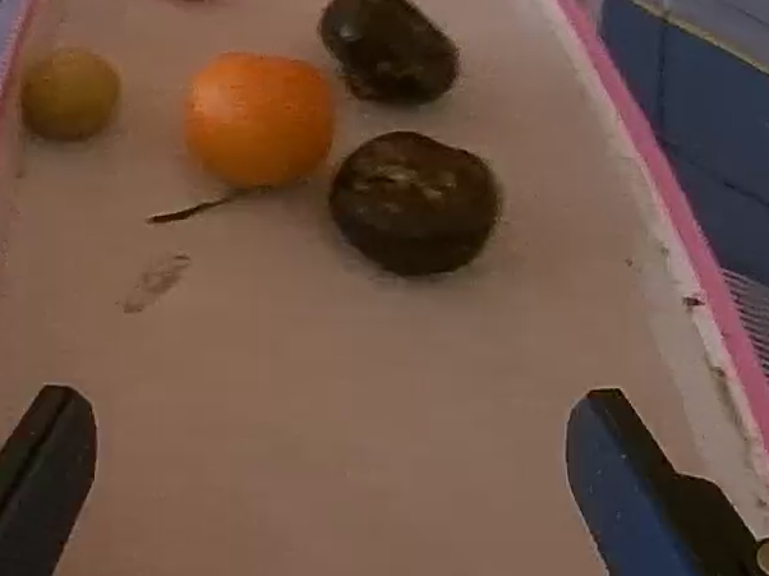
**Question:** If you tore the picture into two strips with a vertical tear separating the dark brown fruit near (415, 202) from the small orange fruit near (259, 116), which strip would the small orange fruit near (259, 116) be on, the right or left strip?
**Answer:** left

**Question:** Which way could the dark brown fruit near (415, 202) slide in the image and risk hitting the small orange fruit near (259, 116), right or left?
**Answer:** left

